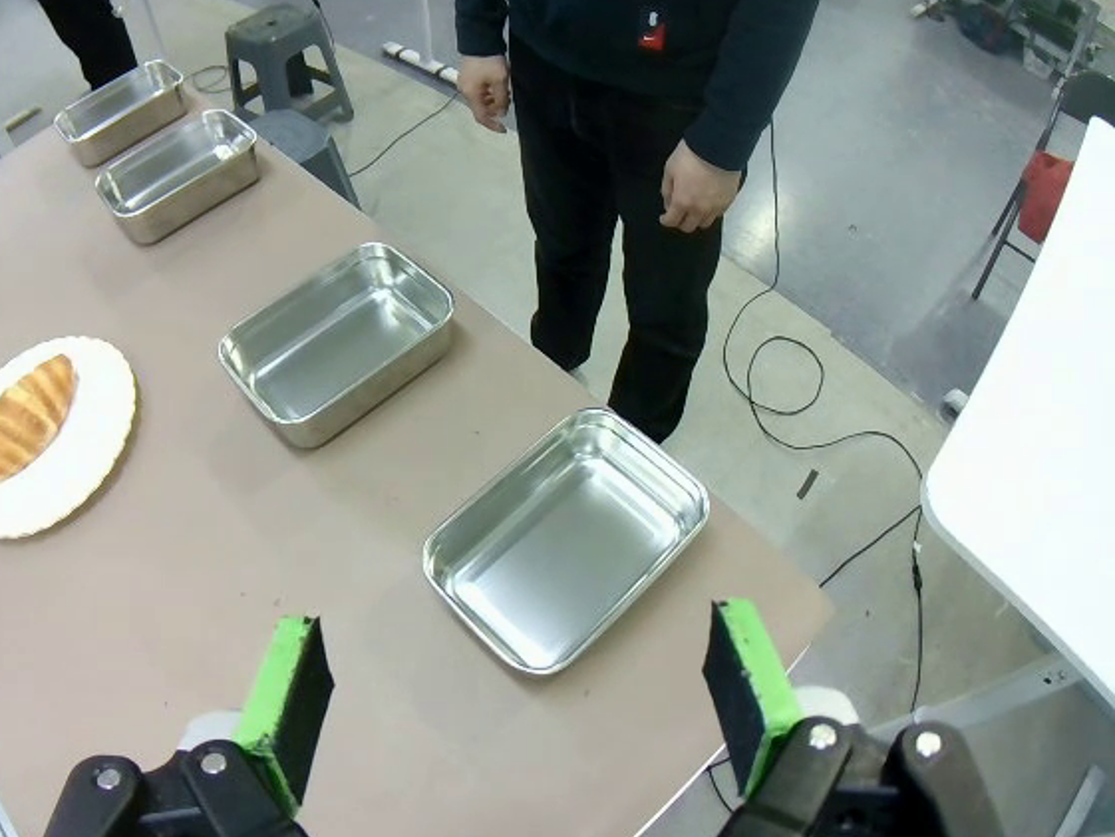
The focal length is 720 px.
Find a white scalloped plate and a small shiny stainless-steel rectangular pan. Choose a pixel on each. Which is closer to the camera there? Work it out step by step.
White scalloped plate: at (22, 505), depth ≈ 55.6 cm
Small shiny stainless-steel rectangular pan: at (317, 356), depth ≈ 63.6 cm
Compare the depths: 55.6 < 63.6
Closer: white scalloped plate
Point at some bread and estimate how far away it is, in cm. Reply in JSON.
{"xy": [30, 414], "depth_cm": 57.9}
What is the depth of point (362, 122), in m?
2.38
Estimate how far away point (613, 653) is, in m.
0.48
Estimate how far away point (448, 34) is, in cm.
265.9
